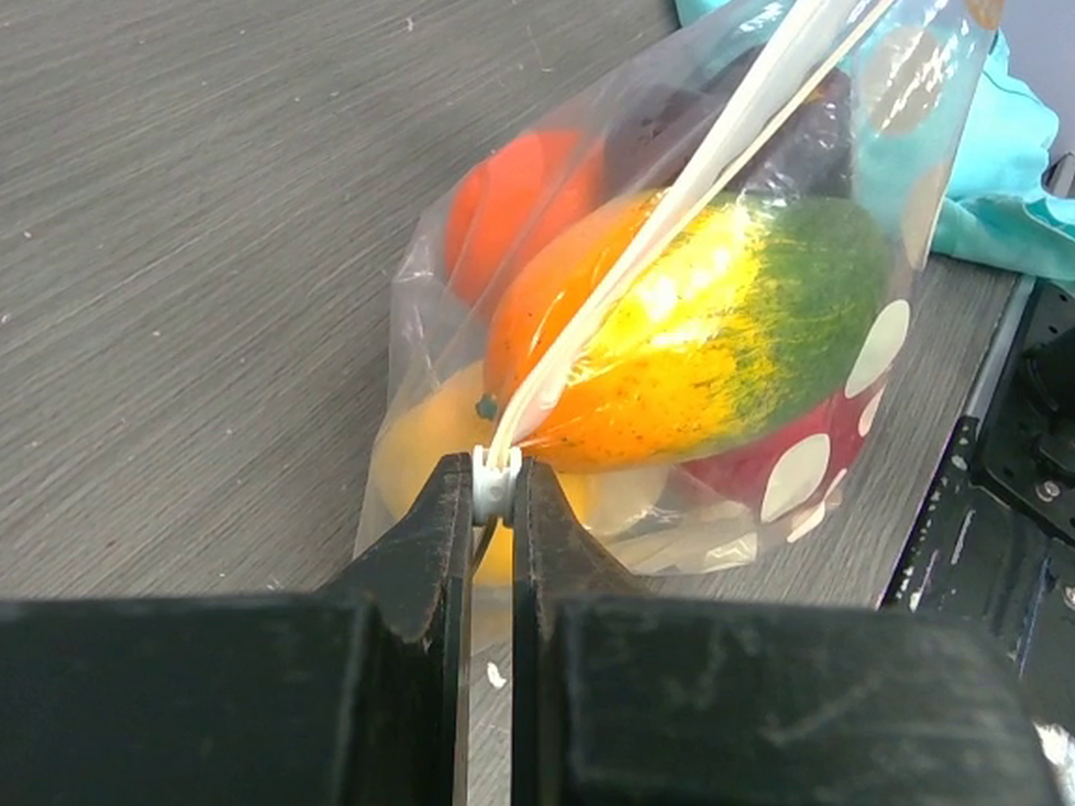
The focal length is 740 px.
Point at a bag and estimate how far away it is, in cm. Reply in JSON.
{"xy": [653, 300], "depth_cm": 15.1}
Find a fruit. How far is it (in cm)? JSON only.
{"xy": [745, 324], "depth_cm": 16.0}
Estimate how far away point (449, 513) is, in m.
0.111
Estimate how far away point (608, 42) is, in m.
0.503
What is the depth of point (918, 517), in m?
0.362
